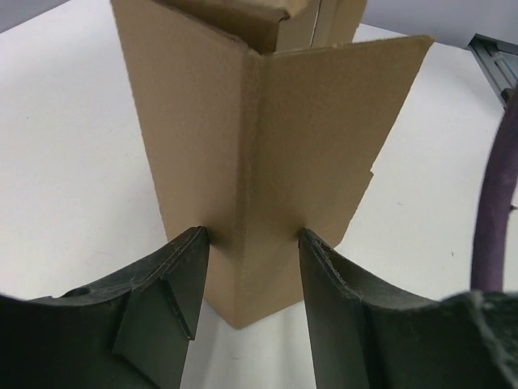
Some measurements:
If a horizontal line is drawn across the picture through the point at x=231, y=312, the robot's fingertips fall above it.
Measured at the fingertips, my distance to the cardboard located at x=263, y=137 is 0.064 meters.
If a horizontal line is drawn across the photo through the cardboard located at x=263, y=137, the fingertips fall below it.
